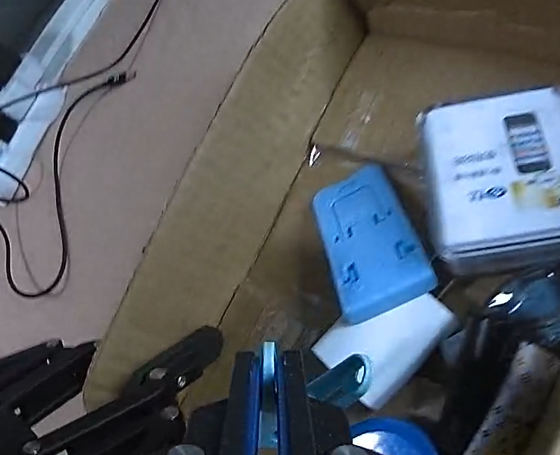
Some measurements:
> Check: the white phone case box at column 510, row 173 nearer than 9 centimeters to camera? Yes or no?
no
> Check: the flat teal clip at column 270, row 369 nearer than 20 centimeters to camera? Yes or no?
yes
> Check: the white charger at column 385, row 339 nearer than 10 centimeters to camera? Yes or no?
no
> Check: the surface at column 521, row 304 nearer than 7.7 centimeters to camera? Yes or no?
no
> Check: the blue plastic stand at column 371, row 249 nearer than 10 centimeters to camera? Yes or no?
no
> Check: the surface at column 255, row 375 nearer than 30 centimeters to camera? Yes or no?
yes
